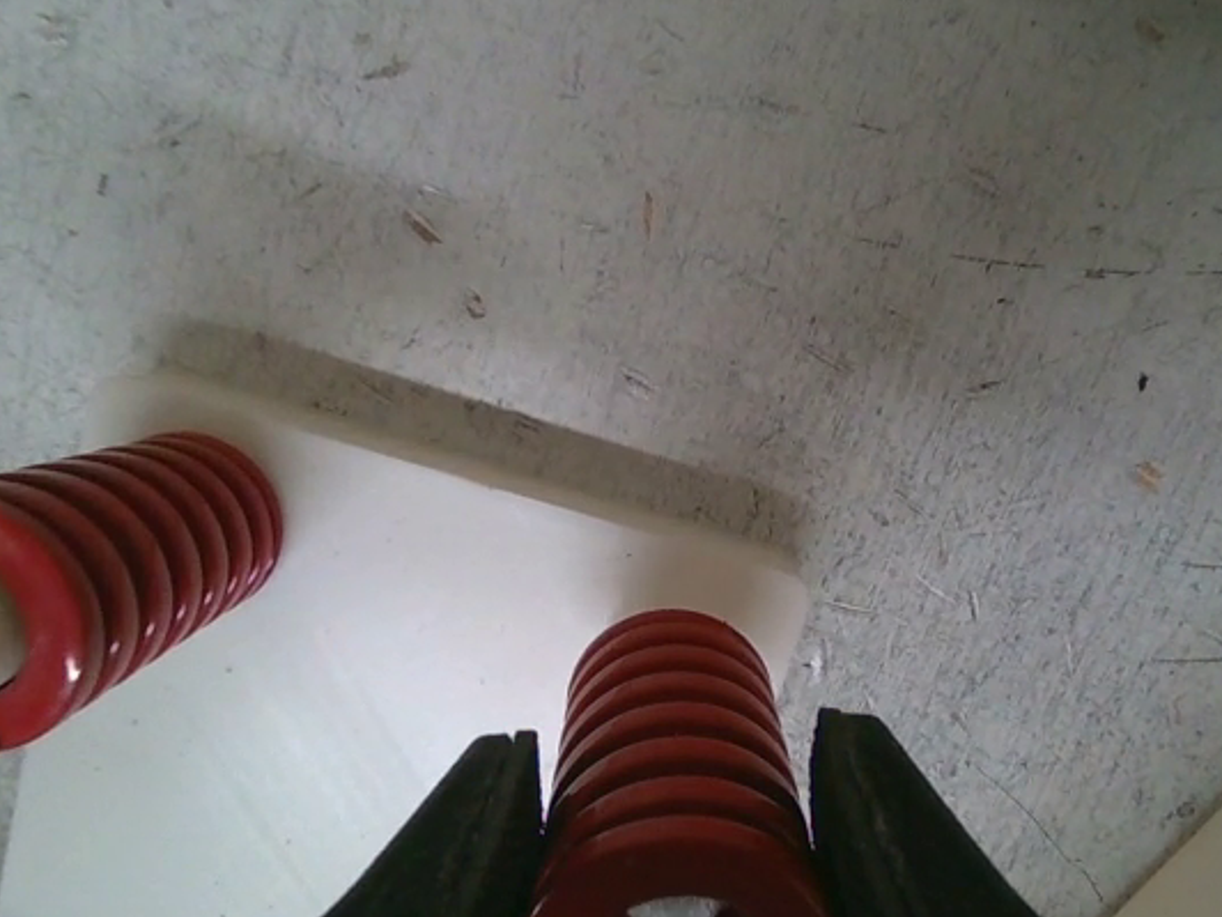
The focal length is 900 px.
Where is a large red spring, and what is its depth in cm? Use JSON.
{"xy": [671, 810], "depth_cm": 8.2}
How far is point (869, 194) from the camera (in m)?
0.147
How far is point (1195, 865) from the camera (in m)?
0.161
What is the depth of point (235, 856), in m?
0.163
